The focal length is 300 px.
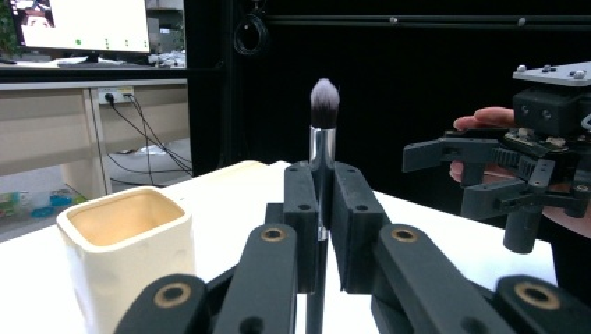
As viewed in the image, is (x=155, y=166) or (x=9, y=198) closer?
(x=9, y=198)

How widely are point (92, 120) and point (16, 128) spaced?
0.277 metres

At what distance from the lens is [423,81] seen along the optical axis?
1035 mm

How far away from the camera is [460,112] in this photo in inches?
39.17

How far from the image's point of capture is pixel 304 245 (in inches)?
3.20

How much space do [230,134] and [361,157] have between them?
0.658 metres

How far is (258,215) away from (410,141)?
811 millimetres

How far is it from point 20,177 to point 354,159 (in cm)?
200.8

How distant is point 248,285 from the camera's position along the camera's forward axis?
2.12 inches

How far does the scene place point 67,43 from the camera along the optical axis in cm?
153.1

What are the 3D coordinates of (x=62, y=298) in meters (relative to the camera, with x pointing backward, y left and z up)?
(-0.298, 0.232, -0.130)

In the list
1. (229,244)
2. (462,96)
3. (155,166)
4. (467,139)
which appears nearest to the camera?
(467,139)

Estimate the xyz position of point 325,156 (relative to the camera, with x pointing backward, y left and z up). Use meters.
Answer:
(-0.097, -0.010, 0.003)

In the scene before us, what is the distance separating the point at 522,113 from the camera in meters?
0.254

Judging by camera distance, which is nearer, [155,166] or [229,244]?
[229,244]

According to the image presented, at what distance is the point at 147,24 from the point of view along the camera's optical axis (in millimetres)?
1726

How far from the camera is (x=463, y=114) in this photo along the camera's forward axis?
99.3 cm

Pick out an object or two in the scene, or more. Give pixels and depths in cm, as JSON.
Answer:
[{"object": "makeup brush", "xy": [321, 139], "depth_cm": 9.6}]
